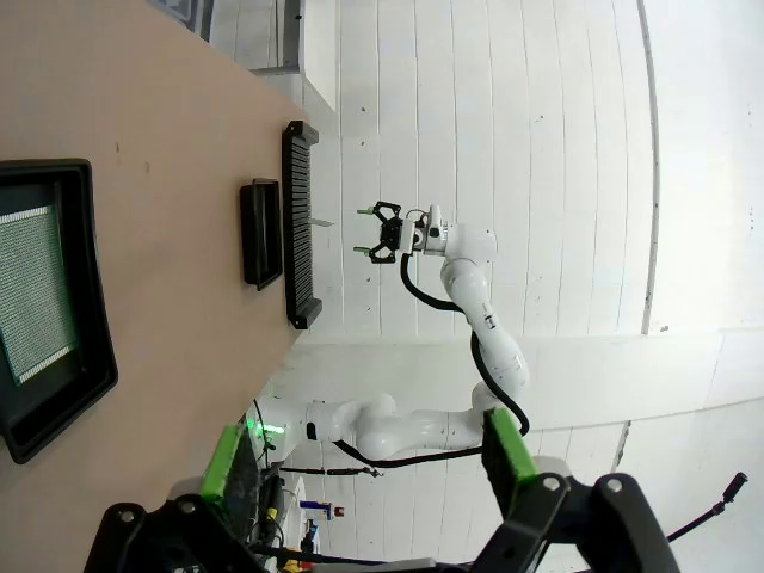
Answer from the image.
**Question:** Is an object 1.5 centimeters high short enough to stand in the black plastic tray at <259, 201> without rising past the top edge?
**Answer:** Yes.

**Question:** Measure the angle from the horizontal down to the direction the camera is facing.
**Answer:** 3 deg.

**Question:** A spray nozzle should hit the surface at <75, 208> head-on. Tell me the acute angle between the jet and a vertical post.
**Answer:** 86 deg.

